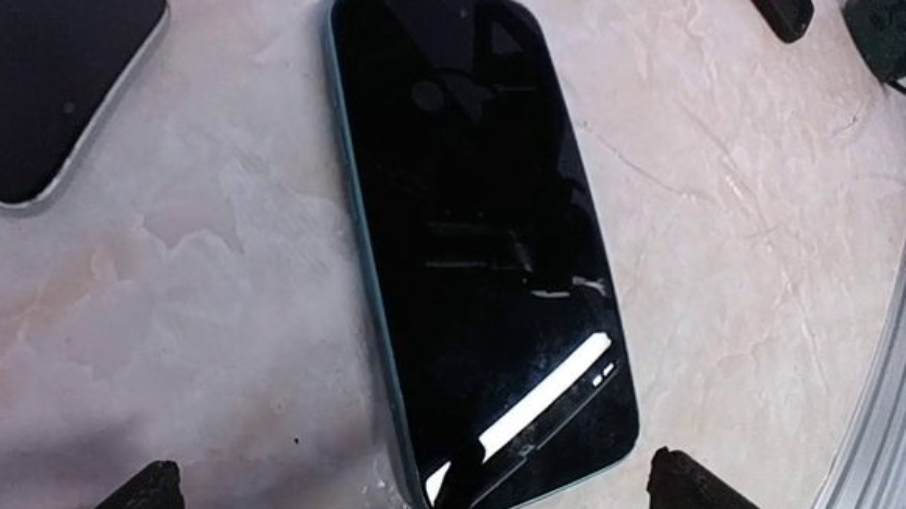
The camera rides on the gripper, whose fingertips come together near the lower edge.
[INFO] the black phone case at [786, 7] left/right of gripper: right
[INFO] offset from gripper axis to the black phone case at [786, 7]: right: 23.4cm; up: 8.9cm
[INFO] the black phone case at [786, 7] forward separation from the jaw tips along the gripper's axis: 23.6cm
